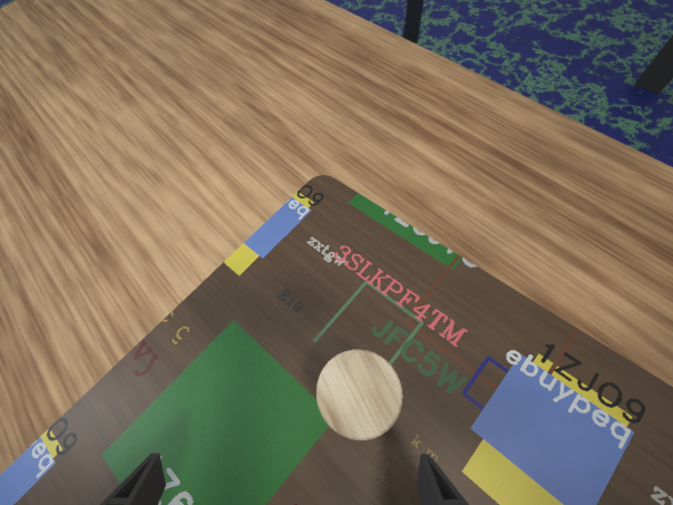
From the tips of the fingers, how far forward along the approach axis is the cylinder? Use a full sentence. In the gripper's forward direction, the gap from the tips to the cylinder measures 1.0 centimeters.
how far the point at (384,449) from gripper fingers
Use a full sentence. Distance from the claw tips to the point at (384,449) is estimated at 6.4 centimeters.
Gripper tips nearest to the point at (96,408) or the point at (33,132)? Use a full sentence. Among the point at (96,408) and the point at (33,132), the end effector's fingertips are closer to the point at (96,408).
Vertical misalignment, gripper frame, to the cylinder: how much and which way? Use a full sentence. In the tool frame, the up-or-down offset from the tool line to the cylinder is 2.5 centimeters up.
To center the gripper on the cylinder, go left or right? Use a full sentence. Compared with the jaws, the cylinder is off to the right.
